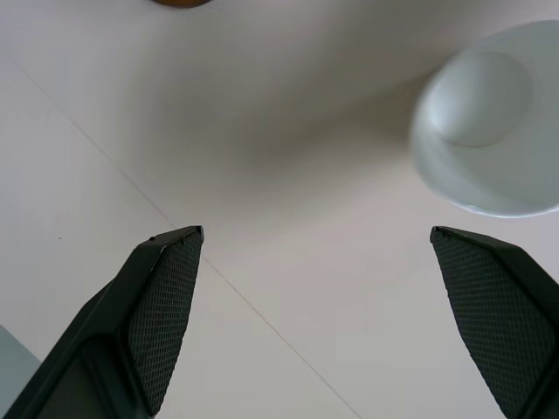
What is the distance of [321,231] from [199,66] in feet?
0.528

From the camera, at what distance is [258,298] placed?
0.344 m

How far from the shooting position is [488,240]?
8.3 centimetres

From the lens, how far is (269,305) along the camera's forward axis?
13.52 inches

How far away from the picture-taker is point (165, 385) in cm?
7.4

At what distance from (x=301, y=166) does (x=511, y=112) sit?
0.138m

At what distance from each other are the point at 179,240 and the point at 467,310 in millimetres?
74

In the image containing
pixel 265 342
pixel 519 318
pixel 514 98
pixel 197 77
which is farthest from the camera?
pixel 265 342

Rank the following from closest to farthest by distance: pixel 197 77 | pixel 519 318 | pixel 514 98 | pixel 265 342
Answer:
pixel 519 318, pixel 514 98, pixel 197 77, pixel 265 342

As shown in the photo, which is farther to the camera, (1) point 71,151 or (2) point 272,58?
(1) point 71,151

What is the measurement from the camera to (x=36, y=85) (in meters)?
0.316

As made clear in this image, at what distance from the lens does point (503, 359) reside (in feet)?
0.236

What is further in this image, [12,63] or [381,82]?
[12,63]

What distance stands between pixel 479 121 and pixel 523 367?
166mm

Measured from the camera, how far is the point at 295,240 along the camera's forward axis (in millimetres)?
298

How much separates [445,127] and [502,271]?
6.07 inches

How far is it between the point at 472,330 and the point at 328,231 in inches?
7.78

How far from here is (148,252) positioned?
0.073 m

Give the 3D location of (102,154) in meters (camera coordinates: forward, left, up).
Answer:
(0.326, 0.169, 0.054)

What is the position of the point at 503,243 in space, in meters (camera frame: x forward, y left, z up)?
(0.080, -0.053, -0.008)

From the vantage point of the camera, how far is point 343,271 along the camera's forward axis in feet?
0.959

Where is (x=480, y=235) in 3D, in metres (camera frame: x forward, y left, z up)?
(0.090, -0.053, -0.006)

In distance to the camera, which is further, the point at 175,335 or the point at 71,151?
the point at 71,151
